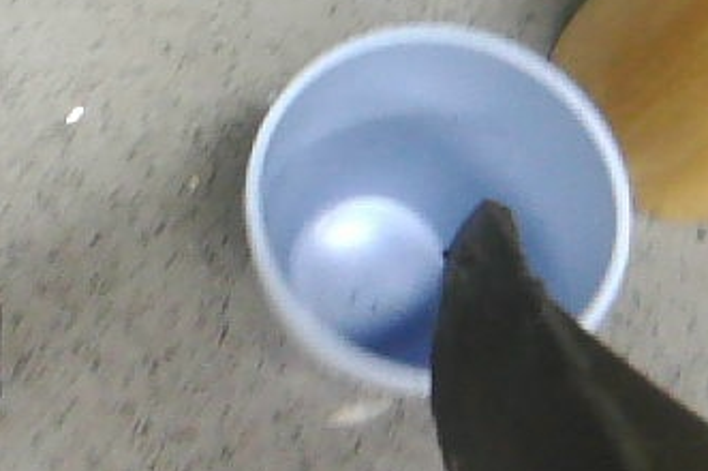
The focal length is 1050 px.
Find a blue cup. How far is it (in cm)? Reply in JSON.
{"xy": [418, 120], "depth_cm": 26.1}
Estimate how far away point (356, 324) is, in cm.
30.4
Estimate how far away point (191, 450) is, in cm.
29.8
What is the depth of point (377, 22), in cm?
34.3
